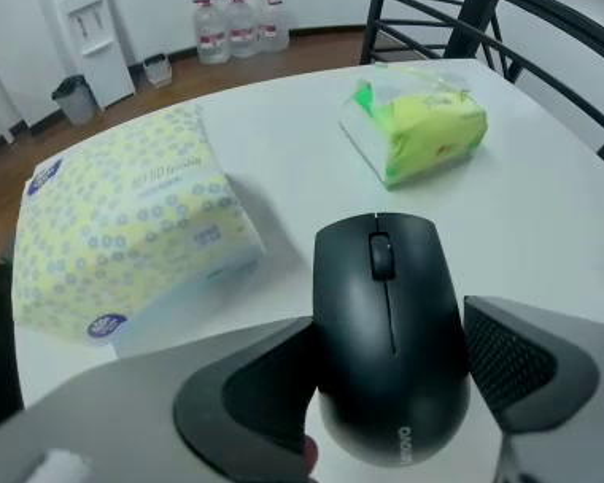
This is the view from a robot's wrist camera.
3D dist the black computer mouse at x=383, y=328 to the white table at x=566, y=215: 11.5 inches
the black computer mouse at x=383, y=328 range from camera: 3.6 inches
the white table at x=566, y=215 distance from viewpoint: 6.8 inches
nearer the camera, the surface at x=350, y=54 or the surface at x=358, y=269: the surface at x=358, y=269
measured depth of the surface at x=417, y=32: 75.2 inches
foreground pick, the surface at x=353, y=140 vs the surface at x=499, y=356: the surface at x=499, y=356
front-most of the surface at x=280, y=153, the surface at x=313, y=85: the surface at x=280, y=153
